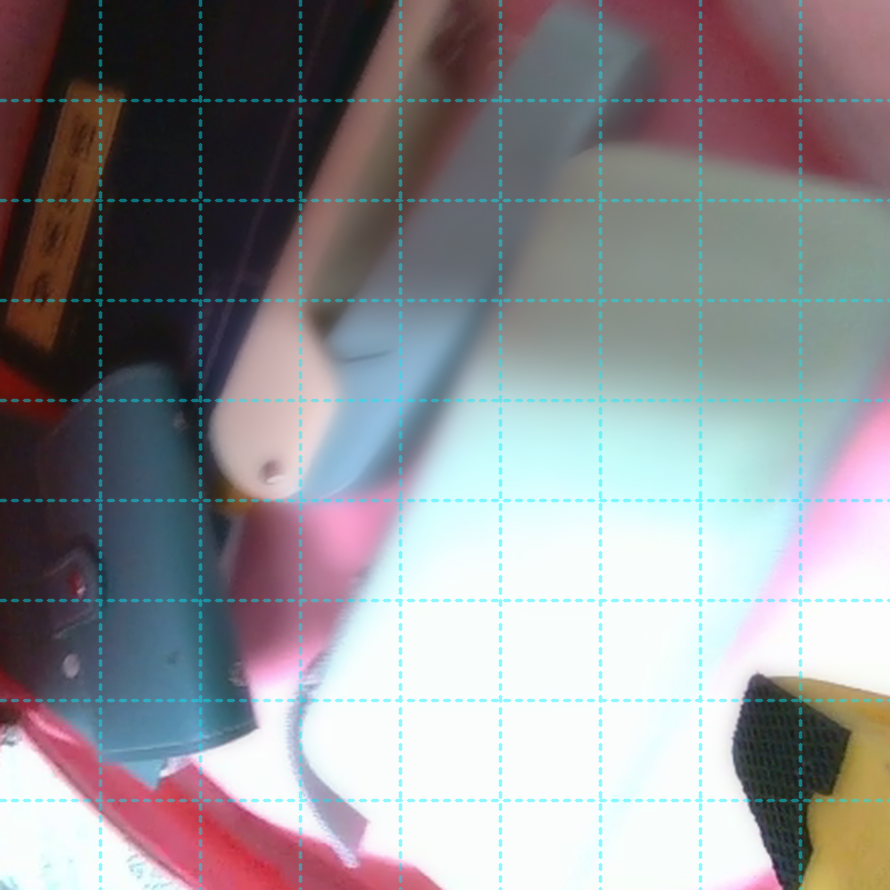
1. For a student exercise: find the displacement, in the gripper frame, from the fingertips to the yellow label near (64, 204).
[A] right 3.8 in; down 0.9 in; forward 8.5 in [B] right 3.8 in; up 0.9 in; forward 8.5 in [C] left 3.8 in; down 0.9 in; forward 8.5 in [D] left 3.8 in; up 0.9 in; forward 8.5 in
[D] left 3.8 in; up 0.9 in; forward 8.5 in
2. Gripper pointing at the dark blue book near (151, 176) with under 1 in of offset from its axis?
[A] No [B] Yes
[A] No
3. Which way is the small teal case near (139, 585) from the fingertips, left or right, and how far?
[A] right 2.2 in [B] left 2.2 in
[B] left 2.2 in
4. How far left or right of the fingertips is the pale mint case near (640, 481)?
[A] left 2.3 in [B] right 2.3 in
[B] right 2.3 in
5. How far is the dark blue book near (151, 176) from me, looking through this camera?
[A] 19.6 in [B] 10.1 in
[B] 10.1 in
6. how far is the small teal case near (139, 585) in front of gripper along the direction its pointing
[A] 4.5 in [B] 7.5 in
[A] 4.5 in
